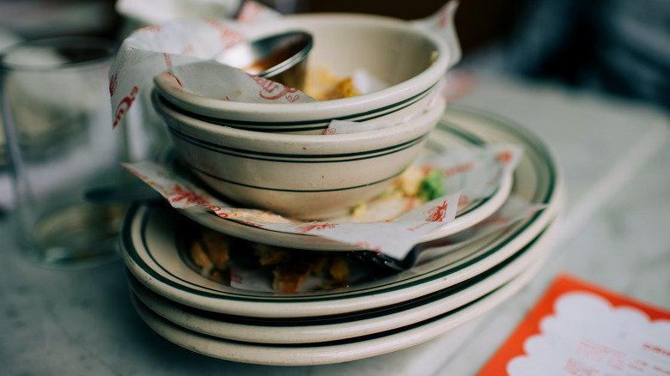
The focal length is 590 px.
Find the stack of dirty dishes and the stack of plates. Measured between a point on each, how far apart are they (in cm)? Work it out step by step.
Stack of dirty dishes: pixel (320, 183), depth ≈ 35.7 cm
Stack of plates: pixel (356, 303), depth ≈ 31.4 cm
Difference across the image ≈ 6.8 cm
Depth difference = 35.7 - 31.4 = 4.3 cm
Distance = √(difference across the image² + depth difference²) = √(6.8² + 4.3²) = 8.0 cm
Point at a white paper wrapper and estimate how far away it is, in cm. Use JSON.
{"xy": [379, 216], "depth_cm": 40.3}
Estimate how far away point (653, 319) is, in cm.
40.6
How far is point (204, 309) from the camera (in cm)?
31.3
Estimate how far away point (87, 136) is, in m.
0.506
